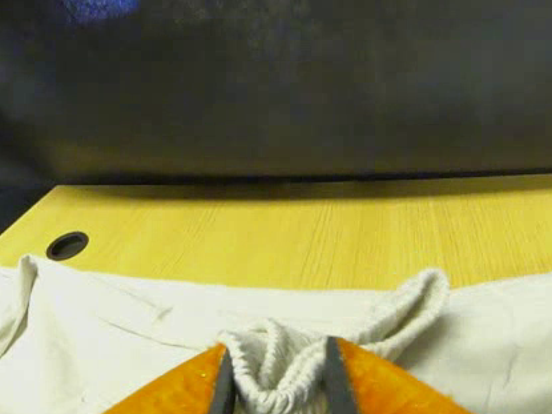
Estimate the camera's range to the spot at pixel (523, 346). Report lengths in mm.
198
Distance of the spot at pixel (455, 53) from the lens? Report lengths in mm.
295
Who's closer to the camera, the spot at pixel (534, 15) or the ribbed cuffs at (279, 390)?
ribbed cuffs at (279, 390)
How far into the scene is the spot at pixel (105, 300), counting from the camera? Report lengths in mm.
287
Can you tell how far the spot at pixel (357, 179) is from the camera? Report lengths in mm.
415
